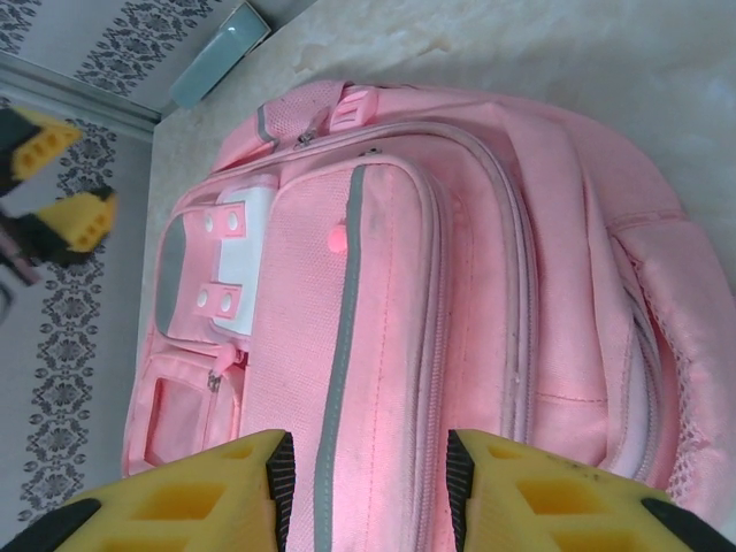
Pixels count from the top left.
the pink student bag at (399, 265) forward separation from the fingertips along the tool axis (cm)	12
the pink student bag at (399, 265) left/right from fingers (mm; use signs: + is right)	+14
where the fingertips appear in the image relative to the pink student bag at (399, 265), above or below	below
